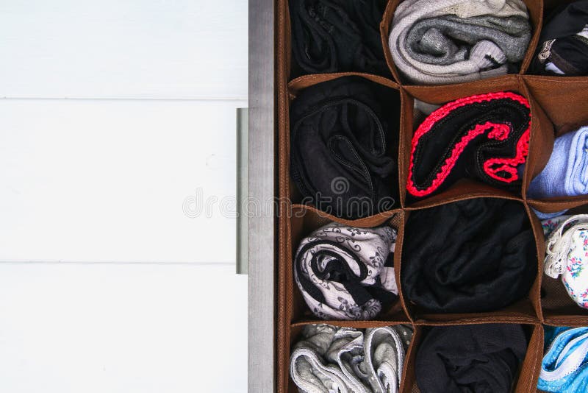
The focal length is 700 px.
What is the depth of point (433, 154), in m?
0.451
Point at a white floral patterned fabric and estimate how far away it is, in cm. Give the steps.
Pixel: (347, 271)
Opposite edges: (296, 282), (392, 260)
Span in the image = sqrt((392 - 296)^2 + (282 - 260)^2) = 98 px
Actual span ≈ 6.6 cm
Distance = focal length * actual span / span in the image = 700 * 6.6 / 98 = 47.1 cm
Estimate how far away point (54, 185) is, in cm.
55.9
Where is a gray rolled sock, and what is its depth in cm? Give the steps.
Pixel: (469, 33)
Opposite edges: (406, 42), (529, 33)
Span in the image = sqrt((529 - 406)^2 + (42 - 33)^2) = 123 px
Actual span ≈ 7.8 cm
Distance = focal length * actual span / span in the image = 700 * 7.8 / 123 = 44.4 cm
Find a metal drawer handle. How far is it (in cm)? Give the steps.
Pixel: (242, 190)
Opposite edges: (242, 107), (242, 274)
Span in the image = 274 - 107 = 167 px
Actual span ≈ 11.4 cm
Distance = focal length * actual span / span in the image = 700 * 11.4 / 167 = 47.8 cm
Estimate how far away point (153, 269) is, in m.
0.557
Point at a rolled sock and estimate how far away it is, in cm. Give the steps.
Pixel: (345, 147)
Opposite edges: (341, 78), (351, 218)
Span in the image = sqrt((351 - 341)^2 + (218 - 78)^2) = 140 px
Actual span ≈ 9.2 cm
Distance = focal length * actual span / span in the image = 700 * 9.2 / 140 = 46.0 cm
